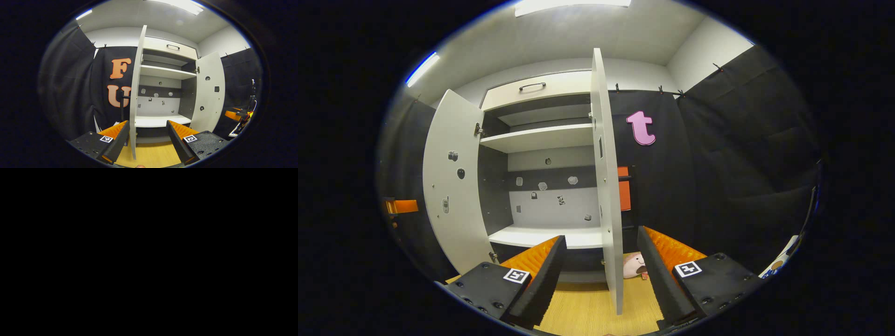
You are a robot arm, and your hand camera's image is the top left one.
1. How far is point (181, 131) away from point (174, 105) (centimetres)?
15.7 cm
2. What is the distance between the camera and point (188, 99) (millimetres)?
185 mm
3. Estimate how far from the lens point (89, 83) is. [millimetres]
202 mm
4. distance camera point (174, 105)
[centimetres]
23.0 cm
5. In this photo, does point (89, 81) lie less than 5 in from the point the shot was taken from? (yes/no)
No
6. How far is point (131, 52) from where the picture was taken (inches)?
10.2 in
